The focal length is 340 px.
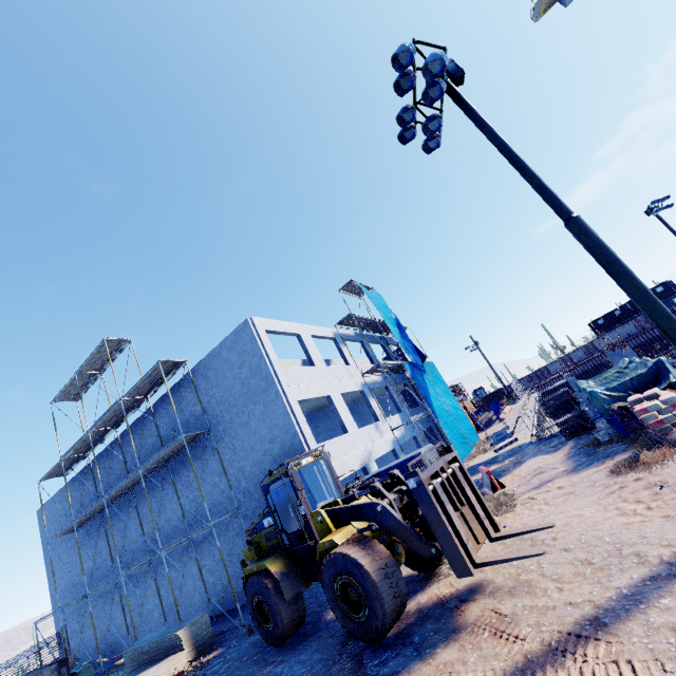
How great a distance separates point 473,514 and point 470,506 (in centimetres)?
19

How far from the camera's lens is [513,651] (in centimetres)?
513

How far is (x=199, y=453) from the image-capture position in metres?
18.1

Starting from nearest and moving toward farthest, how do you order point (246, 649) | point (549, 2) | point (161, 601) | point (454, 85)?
point (454, 85), point (246, 649), point (161, 601), point (549, 2)

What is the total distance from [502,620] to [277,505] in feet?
23.4

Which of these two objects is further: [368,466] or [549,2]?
[549,2]

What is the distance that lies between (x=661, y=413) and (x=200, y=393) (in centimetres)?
1865

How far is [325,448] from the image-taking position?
15.4 meters

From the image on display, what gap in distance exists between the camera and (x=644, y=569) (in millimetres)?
5375

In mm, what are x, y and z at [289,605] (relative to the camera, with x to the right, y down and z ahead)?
(-1350, 7520, 9492)

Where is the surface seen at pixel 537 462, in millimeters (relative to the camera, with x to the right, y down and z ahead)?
(8325, 5189, 14133)

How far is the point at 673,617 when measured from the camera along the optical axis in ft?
14.2

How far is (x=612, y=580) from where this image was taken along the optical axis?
5.60m

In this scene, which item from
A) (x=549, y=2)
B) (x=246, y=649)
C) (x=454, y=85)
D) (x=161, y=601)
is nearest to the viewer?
(x=454, y=85)

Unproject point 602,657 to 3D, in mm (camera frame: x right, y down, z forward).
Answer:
(3364, 4062, 4297)

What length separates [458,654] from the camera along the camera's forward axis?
5688mm

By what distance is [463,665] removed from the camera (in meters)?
5.37

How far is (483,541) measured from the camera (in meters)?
7.63

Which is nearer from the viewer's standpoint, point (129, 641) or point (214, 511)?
point (214, 511)

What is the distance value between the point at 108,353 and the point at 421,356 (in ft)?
72.9

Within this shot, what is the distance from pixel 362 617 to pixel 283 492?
27.4 ft

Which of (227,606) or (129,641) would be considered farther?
(129,641)

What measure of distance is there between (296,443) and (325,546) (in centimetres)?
687
